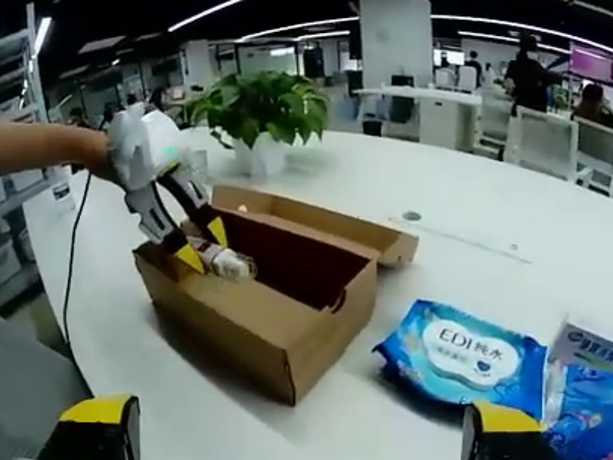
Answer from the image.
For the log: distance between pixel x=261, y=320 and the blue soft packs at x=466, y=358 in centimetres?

approximately 25 cm

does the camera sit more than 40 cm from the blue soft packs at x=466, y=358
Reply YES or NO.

NO

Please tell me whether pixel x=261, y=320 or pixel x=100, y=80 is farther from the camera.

pixel x=100, y=80

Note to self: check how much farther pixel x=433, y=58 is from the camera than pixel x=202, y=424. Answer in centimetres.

approximately 460 cm

